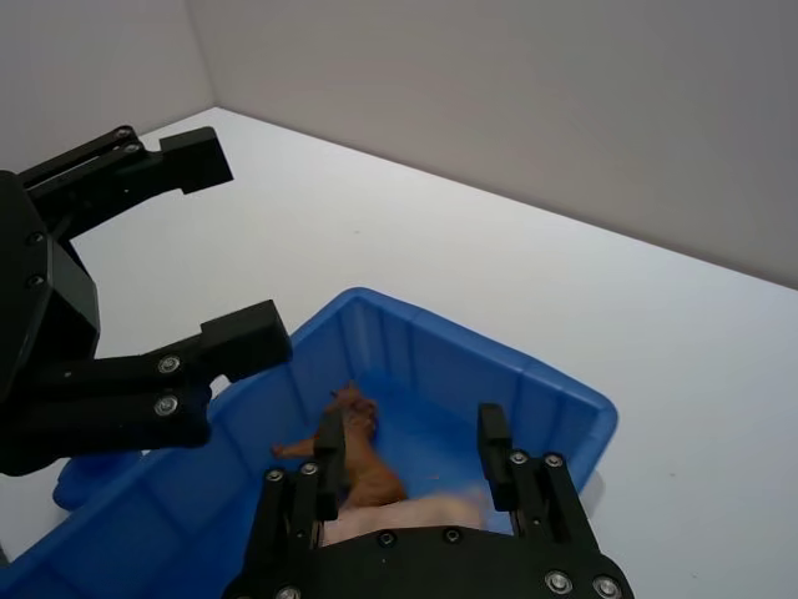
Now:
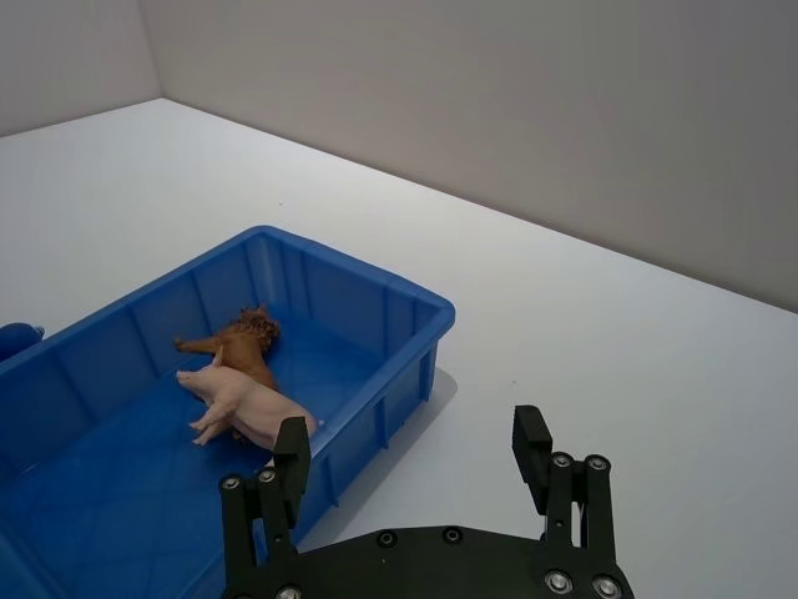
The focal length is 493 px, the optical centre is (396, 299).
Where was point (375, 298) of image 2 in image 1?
[505, 384]
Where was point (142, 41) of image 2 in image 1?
[196, 51]
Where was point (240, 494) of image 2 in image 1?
on the gripper
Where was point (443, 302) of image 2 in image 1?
[601, 401]
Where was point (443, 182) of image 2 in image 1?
[542, 197]
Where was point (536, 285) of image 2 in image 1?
[678, 333]
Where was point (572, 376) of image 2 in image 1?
[749, 466]
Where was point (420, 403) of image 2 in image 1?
hidden
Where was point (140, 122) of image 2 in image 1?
hidden
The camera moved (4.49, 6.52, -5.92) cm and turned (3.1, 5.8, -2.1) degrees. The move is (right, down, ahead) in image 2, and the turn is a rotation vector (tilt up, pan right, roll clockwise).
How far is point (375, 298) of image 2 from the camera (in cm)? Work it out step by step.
Match in image 1: (505, 384)
Lens distortion: small
With the camera's turn undone = (505, 384) rotated by (-3.1, -5.8, 2.1) degrees = (451, 413)
Disparity in y = 413 - 298 = 115 px
Pixels from centre = 413 - 299 = 114 px
Depth = (focal length * move down - pixels from centre * move ahead) / disparity = (493 * 6.52 - 114 * (-5.92)) / 115 = (3214.36 - (-674.88)) / 115 = 3889.24 / 115 = 33.8 cm
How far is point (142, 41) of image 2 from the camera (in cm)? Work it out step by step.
Match in image 1: (196, 51)
Lens distortion: small
With the camera's turn undone = (196, 51) rotated by (-3.1, -5.8, 2.1) degrees = (151, 65)
Disparity in y = 65 - 41 = 24 px
Pixels from centre = 65 - 299 = -234 px
Depth = (focal length * move down - pixels from centre * move ahead) / disparity = (493 * 6.52 - (-234) * (-5.92)) / 24 = (3214.36 - 1385.28) / 24 = 1829.08 / 24 = 76.2 cm
